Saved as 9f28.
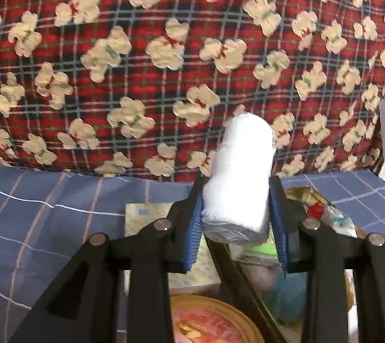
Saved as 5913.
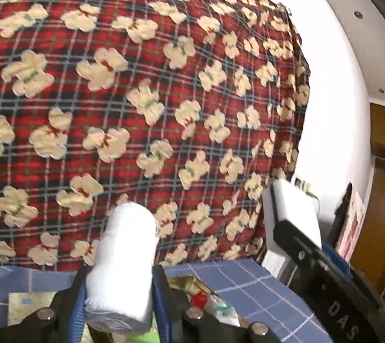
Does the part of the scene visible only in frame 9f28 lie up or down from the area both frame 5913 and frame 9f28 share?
down
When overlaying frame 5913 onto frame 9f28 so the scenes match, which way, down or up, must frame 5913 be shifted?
up
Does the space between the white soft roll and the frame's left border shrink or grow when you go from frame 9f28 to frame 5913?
shrink
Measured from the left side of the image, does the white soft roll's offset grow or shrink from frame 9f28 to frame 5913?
shrink
